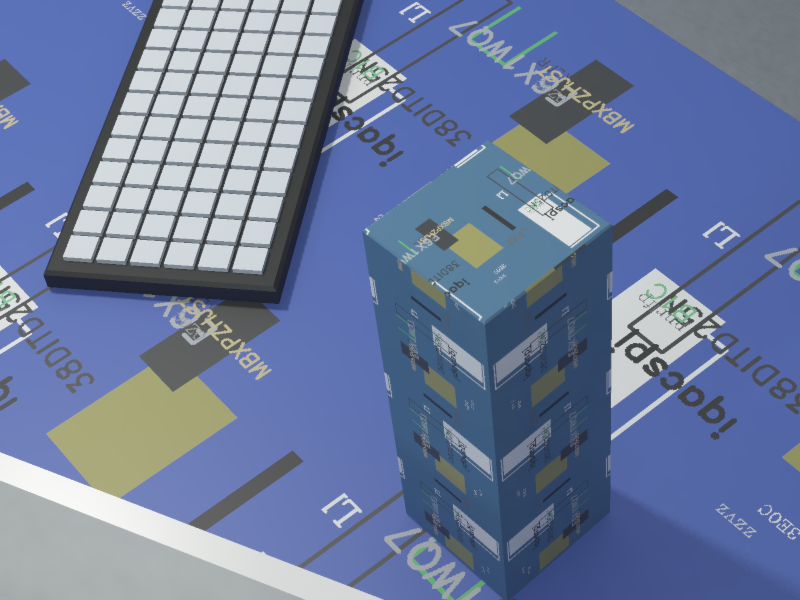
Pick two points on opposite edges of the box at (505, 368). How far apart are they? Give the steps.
Physical size ≈ 9.7 cm
Opposite edges: (387, 387), (611, 352)
Apparent size = √((611 - 387)² + (387 - 352)²) = 227 px
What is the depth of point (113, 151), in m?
0.962
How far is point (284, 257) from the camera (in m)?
0.903
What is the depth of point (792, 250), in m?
0.891
